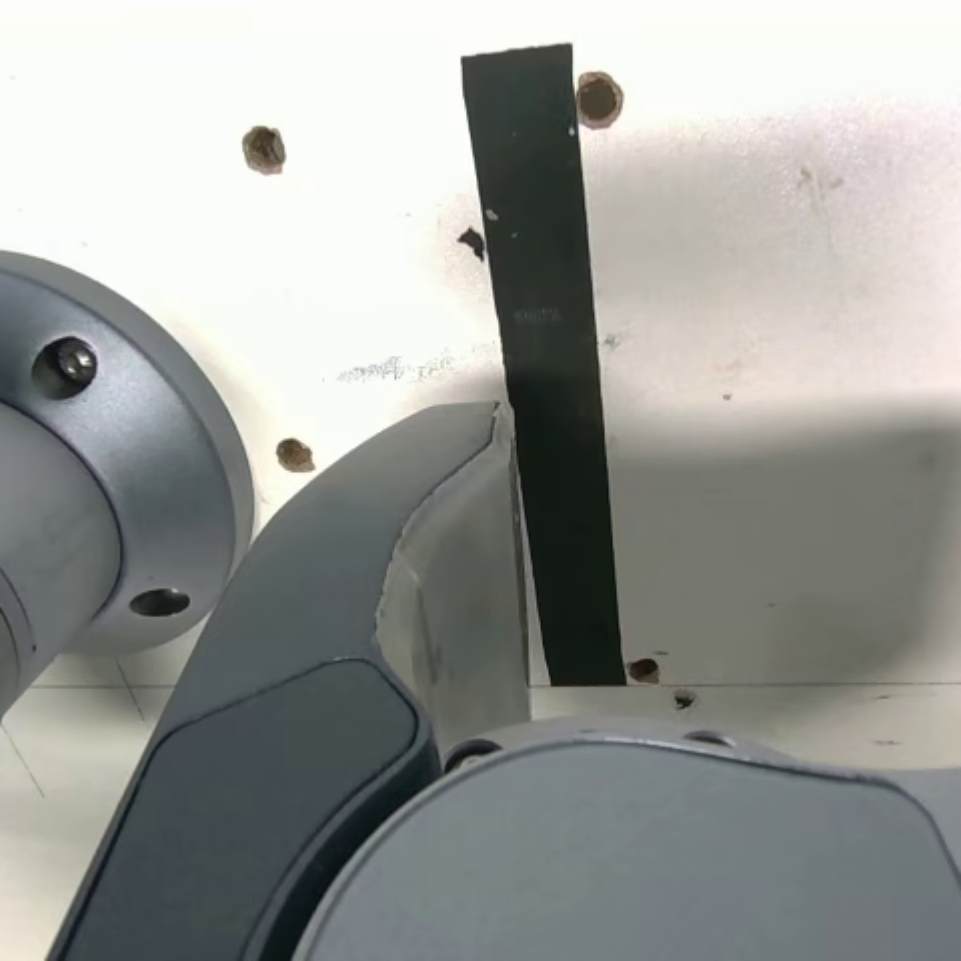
How long is the strip at column 549, row 383 physically? Answer: About 149 millimeters
How wide is the strip at column 549, row 383, for grasping purposes? Answer: About 20 millimeters
In this picture, how far from the camera is the strip at column 549, row 383? Answer: About 167 millimeters
